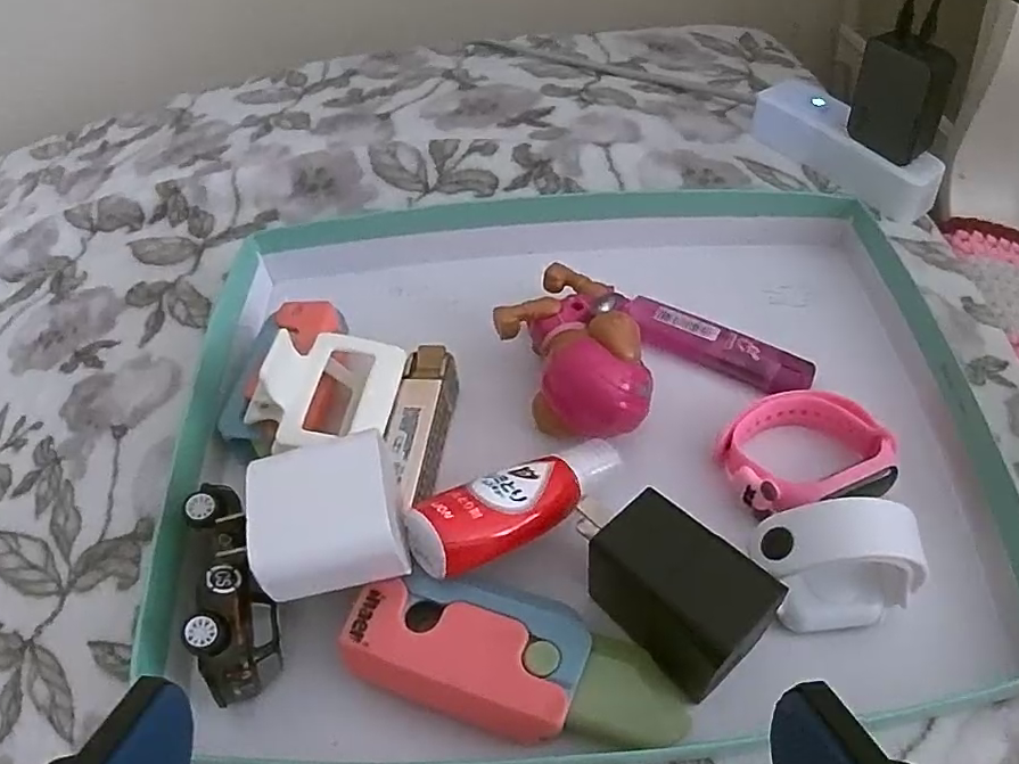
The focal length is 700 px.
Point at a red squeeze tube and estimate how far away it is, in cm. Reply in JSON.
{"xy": [466, 526], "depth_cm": 19.8}
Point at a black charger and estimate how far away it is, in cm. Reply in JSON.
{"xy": [668, 582], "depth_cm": 17.9}
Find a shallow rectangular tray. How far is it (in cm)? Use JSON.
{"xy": [807, 273], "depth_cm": 29.3}
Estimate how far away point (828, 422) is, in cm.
23.7
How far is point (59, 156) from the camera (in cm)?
46.8
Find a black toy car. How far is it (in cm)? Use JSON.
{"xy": [238, 654], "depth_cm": 19.0}
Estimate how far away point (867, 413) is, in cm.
22.7
